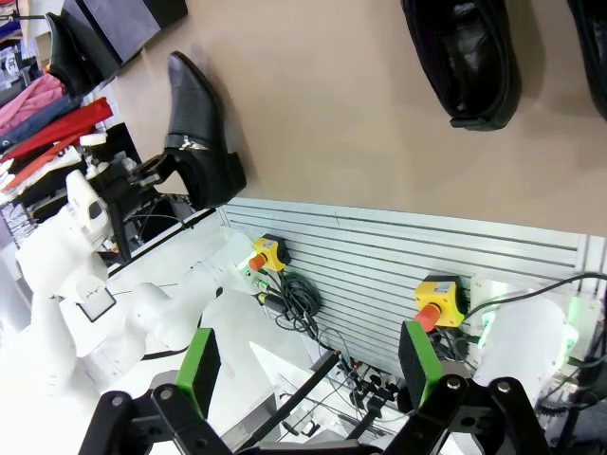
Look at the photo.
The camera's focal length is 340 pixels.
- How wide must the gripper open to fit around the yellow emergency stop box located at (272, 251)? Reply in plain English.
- About 8.7cm, judging by the image.
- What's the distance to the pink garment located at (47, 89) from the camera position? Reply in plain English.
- Somewhere near 140.0cm.
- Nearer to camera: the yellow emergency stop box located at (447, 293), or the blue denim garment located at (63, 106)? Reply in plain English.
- The nearer one is the yellow emergency stop box.
